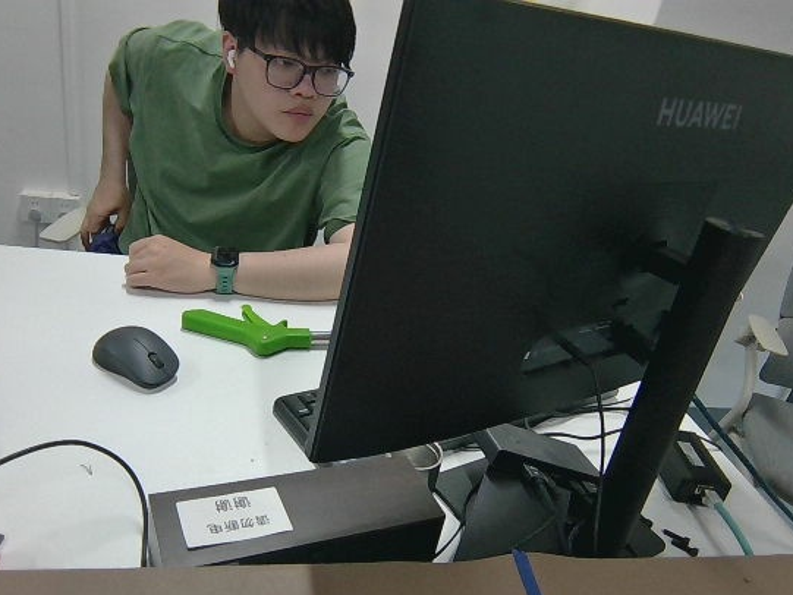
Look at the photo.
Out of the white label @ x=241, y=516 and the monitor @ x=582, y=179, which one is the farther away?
Looks like the white label.
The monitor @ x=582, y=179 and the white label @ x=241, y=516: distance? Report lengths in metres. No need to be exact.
Just about 0.35 metres.
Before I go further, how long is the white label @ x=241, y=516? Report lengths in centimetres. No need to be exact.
I make the white label @ x=241, y=516 about 8 centimetres.
